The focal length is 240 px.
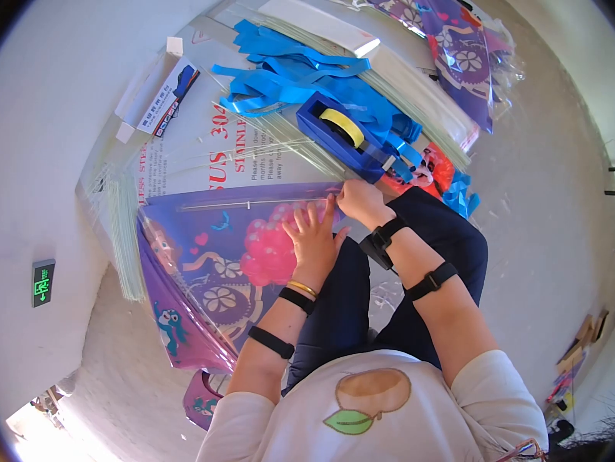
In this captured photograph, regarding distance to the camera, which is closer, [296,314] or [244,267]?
[296,314]

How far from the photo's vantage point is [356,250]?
492 millimetres

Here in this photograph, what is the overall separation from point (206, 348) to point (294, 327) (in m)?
0.349

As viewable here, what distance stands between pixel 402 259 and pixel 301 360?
1.035 ft

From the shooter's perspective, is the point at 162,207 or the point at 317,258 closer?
the point at 317,258

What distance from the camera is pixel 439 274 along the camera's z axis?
0.293 metres

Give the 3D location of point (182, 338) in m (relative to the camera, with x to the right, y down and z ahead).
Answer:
(-0.353, 0.299, 0.550)

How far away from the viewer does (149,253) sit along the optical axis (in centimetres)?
53.4

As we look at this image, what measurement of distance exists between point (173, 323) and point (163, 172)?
409mm

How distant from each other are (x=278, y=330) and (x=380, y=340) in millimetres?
290

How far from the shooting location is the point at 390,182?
0.820m

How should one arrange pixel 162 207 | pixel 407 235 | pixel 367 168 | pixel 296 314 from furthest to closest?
pixel 162 207 > pixel 367 168 > pixel 296 314 > pixel 407 235

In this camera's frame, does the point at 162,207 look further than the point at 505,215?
No

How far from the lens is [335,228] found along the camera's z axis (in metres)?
0.503

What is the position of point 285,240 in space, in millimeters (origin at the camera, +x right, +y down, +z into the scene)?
(-48, 21, 521)

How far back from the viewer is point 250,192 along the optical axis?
505mm

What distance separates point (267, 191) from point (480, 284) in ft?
1.573

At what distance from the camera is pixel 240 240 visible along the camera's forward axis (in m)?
0.522

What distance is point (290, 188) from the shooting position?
0.494m

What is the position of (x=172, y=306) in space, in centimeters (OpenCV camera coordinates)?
(-36.5, 20.2, 54.2)

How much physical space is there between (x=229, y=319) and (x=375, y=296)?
2.169ft

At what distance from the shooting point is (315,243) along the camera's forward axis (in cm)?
45.5

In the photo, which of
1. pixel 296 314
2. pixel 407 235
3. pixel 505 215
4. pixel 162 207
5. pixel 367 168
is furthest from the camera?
pixel 505 215
